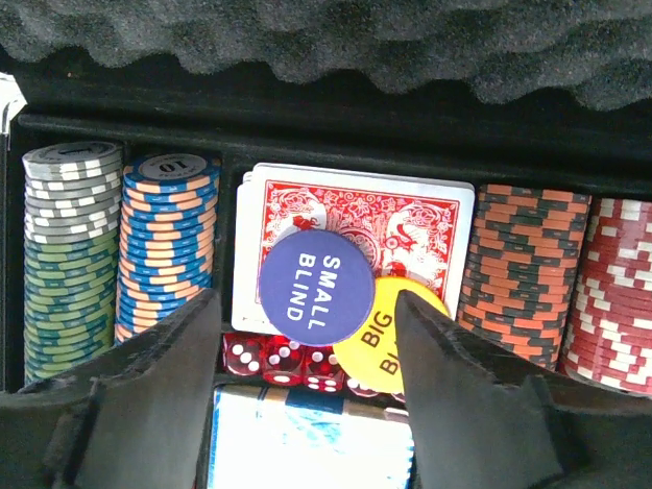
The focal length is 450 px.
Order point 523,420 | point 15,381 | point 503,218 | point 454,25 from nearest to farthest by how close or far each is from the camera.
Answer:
point 523,420 < point 454,25 < point 503,218 < point 15,381

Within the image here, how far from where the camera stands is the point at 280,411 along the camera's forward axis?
19.4 cm

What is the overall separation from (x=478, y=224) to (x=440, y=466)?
95mm

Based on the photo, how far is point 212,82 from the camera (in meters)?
0.16

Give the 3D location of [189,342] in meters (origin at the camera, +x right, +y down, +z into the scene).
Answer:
(-0.033, 0.024, 0.107)

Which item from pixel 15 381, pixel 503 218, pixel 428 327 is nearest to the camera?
pixel 428 327

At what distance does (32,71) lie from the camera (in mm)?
170

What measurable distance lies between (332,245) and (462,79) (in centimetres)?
7.3

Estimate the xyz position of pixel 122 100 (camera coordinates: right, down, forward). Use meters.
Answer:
(-0.079, -0.056, 0.170)

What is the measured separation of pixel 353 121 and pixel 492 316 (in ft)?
0.28

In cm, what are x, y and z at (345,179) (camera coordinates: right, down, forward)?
(0.7, -2.5, 17.3)

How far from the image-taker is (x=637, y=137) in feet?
0.48

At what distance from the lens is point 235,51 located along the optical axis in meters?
0.15

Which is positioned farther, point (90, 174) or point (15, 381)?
point (15, 381)

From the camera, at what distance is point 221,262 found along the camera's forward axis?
0.19m

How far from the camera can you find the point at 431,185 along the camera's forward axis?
171mm

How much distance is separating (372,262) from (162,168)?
9.2 centimetres

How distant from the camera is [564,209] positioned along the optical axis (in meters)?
0.15

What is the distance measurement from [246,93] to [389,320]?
0.336 feet

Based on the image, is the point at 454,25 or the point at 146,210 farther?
the point at 146,210

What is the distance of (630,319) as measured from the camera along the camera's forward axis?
0.16 m

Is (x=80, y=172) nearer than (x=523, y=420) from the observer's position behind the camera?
No

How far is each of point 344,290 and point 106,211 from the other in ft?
0.34
